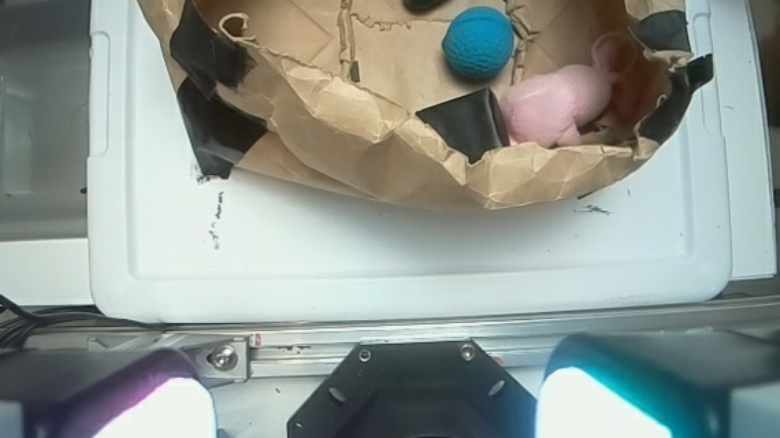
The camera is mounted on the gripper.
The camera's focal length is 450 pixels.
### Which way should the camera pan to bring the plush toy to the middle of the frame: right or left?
right

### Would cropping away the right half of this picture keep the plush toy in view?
no

